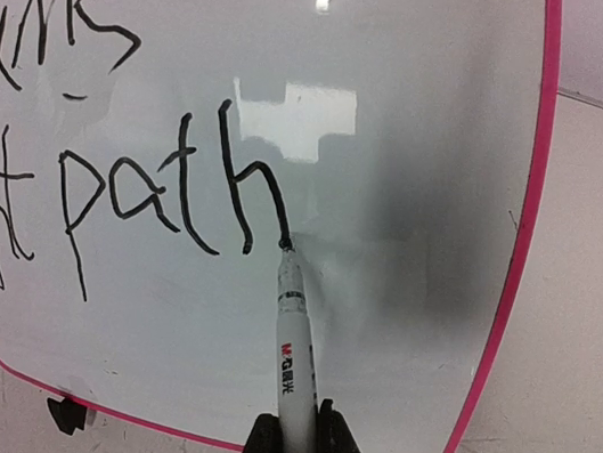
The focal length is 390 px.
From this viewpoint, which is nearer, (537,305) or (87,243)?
(87,243)

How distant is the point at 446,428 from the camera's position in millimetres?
171

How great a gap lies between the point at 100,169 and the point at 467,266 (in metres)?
0.150

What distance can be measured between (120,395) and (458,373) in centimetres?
19.6

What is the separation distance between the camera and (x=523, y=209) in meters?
0.122

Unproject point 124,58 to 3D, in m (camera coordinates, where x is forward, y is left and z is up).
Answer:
(0.127, 0.066, 0.063)

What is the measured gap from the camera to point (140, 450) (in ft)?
0.775

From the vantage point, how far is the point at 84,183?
0.501 ft

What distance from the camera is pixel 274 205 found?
0.460 feet

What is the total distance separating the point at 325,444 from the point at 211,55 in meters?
0.120

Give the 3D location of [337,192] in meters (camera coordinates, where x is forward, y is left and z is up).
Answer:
(0.134, -0.012, 0.012)

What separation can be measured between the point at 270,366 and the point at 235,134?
10.5 cm

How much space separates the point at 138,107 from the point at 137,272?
0.074 m

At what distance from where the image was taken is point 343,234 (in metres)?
0.139

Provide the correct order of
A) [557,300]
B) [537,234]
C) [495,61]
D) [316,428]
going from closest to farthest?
[316,428] < [495,61] < [557,300] < [537,234]

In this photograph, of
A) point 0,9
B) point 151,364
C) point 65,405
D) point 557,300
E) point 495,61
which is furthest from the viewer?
point 557,300

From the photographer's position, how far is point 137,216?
15.4cm

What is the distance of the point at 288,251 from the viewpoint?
0.136 metres

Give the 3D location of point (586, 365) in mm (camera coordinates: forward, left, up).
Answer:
(219, -206, -99)

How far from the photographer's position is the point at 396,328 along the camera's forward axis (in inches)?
5.96

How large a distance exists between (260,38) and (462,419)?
188mm

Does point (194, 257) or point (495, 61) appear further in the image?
point (194, 257)

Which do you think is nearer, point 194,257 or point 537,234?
point 194,257
